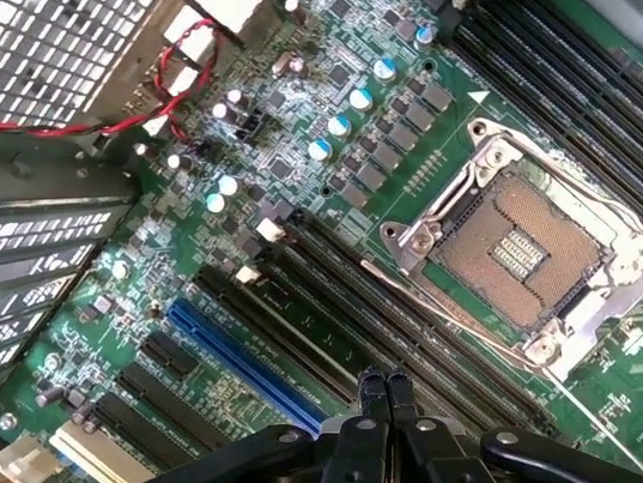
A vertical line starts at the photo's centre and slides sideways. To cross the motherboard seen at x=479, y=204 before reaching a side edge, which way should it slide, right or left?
Right

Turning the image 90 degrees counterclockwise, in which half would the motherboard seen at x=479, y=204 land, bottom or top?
Top

